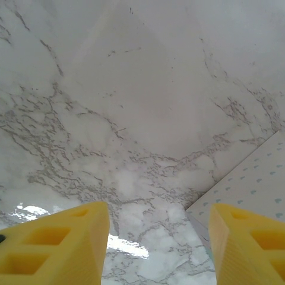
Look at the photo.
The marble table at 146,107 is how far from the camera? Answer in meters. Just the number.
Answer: 0.148
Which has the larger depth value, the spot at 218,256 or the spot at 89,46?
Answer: spot at 89,46
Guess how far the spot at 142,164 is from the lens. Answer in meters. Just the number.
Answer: 0.153
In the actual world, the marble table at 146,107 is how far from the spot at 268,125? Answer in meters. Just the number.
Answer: 0.114
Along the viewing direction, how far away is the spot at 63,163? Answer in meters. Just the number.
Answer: 0.134
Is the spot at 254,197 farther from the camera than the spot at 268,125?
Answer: no
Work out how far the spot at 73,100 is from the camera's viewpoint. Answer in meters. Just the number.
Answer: 0.131
